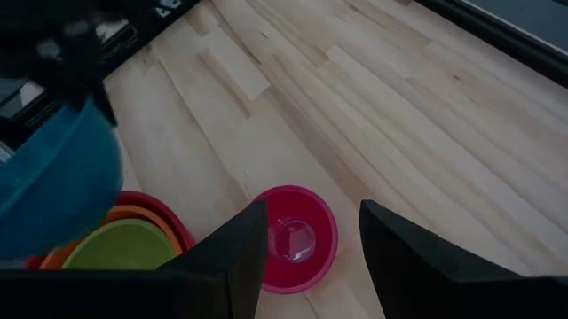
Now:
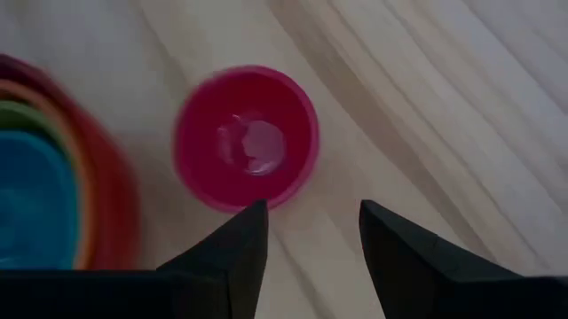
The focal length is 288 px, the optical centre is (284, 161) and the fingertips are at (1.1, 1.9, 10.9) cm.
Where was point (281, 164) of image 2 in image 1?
[313, 253]
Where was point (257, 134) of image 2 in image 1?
[294, 233]
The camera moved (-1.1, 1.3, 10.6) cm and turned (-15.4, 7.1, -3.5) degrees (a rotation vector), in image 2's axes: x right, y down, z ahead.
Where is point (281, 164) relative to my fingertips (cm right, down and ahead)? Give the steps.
Same point in image 1: (313, 253)
Lens distortion: small
Corrected for the turn = (313, 253) rotated by (15.4, -7.1, 3.5) degrees = (273, 173)
Shift in y = 173 - 164 = 9 px, too small to triangulate
Depth ≈ 25.6 cm
Right of the camera = (x - centre x) · depth / focal length = (281 - 284) · 25.6 / 288 = -0.3 cm
Down from the camera = (y - centre y) · depth / focal length = (164 - 161) · 25.6 / 288 = 0.3 cm
Offset = (right, down, depth) - fingertips = (-0.3, 0.3, 25.6) - (1.1, 1.9, 10.9) = (-1.4, -1.6, 14.7) cm
Between the fingers? no
